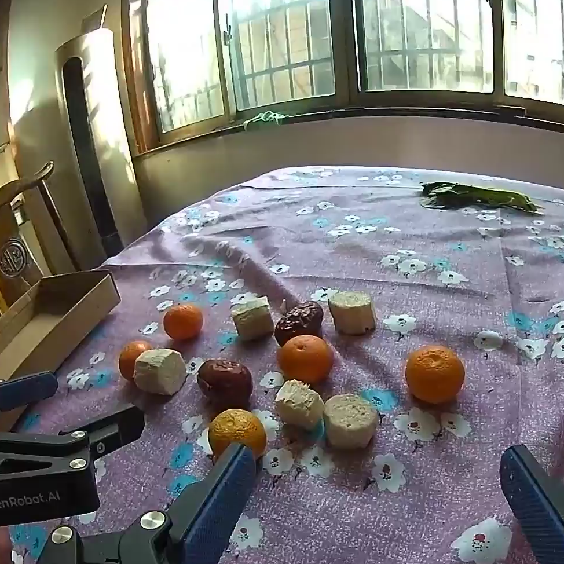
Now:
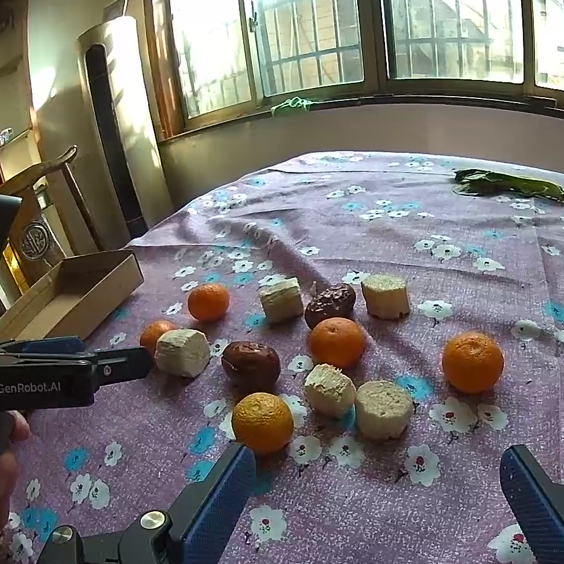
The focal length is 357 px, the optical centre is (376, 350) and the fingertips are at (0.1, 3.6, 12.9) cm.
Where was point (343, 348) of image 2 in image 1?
[311, 364]
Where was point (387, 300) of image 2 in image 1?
[353, 317]
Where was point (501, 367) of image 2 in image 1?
[463, 377]
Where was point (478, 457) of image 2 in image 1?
[442, 463]
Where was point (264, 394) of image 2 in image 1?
[238, 410]
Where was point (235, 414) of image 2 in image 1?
[211, 430]
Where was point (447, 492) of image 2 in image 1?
[413, 497]
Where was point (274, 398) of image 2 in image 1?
[247, 414]
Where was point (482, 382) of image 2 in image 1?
[444, 393]
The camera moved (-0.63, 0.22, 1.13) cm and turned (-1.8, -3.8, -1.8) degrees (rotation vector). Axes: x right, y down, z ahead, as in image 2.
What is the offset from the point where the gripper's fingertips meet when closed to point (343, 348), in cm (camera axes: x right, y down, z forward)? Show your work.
In image 1: (311, 364)
Lens distortion: small
Without the rotation = (311, 364) rotated by (1.8, 3.8, 1.8) degrees = (335, 351)
Shift in x = 335 − 343 = -8 px, too small to triangulate
Depth by eye ≈ 21.5 cm
Right of the camera = (x − centre x) × depth / focal length = (343 − 376) × 21.5 / 357 = -2.0 cm
Down from the camera = (y − centre y) × depth / focal length = (348 − 350) × 21.5 / 357 = -0.1 cm
Offset = (right, down, depth) − fingertips = (-2.0, -0.1, 21.5) − (0.1, 3.6, 12.9) = (-2.1, -3.7, 8.6) cm
Between the fingers? no
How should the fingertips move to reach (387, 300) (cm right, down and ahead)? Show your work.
In image 1: (353, 317)
Lens distortion: small
Without the rotation = (353, 317) rotated by (1.8, 3.8, 1.8) degrees = (378, 305)
Shift in x = 378 − 387 = -9 px, too small to triangulate
Depth by eye ≈ 25.1 cm
Right of the camera = (x − centre x) × depth / focal length = (387 − 376) × 25.1 / 357 = 0.8 cm
Down from the camera = (y − centre y) × depth / focal length = (300 − 350) × 25.1 / 357 = -3.5 cm
Offset = (right, down, depth) − fingertips = (0.8, -3.5, 25.1) − (0.1, 3.6, 12.9) = (0.7, -7.1, 12.2) cm
Between the fingers? no
